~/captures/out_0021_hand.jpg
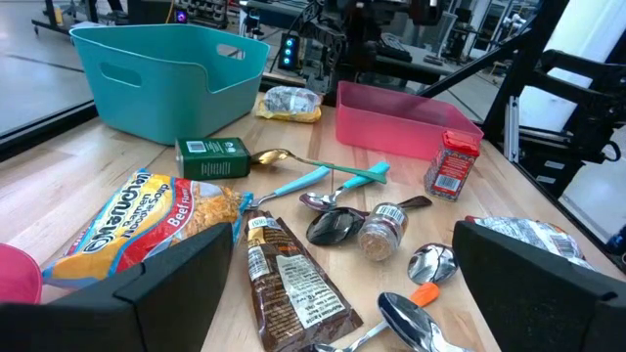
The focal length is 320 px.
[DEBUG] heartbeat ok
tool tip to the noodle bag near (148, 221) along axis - 12.2 cm.
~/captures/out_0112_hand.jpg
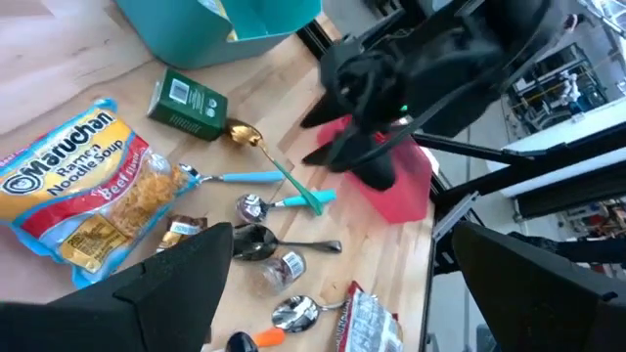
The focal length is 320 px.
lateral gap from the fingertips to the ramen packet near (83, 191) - 19.5 cm to the left.
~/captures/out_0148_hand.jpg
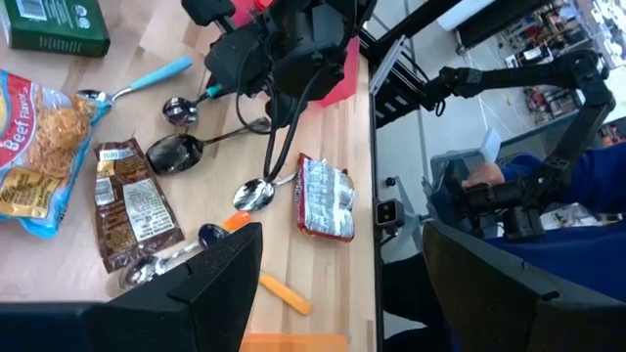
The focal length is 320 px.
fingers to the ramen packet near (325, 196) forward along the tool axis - 35.7 cm.
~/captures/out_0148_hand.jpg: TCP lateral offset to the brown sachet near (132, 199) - 19.8 cm to the left.
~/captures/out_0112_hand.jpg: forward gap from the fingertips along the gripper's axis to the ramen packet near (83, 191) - 13.4 cm.
